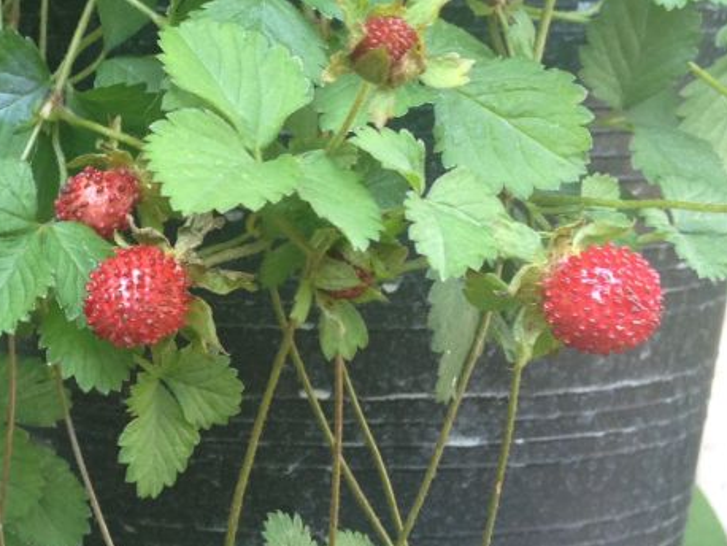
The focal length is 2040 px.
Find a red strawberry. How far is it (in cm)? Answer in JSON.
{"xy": [603, 300], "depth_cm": 27.3}
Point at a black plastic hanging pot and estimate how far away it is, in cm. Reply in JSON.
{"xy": [567, 399], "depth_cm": 34.3}
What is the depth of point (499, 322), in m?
0.294
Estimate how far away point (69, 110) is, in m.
0.309
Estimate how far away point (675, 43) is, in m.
0.321
